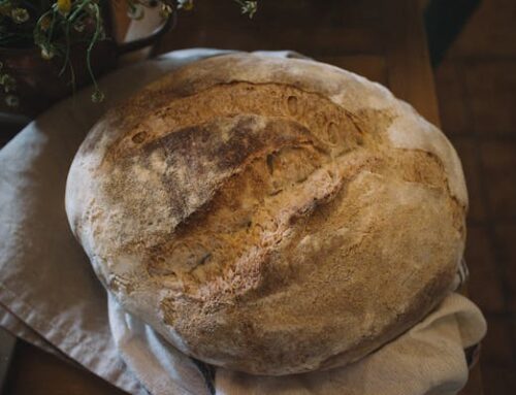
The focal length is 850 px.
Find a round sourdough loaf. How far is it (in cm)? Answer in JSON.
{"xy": [270, 211], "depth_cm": 57.7}
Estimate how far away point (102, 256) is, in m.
0.59
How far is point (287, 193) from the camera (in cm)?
58.2
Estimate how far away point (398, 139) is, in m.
0.61
